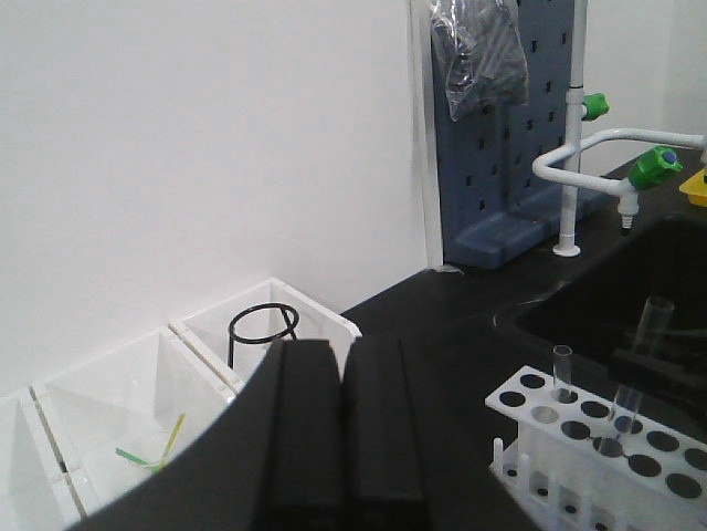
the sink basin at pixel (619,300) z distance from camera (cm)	98.3
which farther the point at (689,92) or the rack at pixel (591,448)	point at (689,92)
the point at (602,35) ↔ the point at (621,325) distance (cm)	57.7
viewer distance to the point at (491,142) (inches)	37.2
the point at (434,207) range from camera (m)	0.923
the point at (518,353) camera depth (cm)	72.2
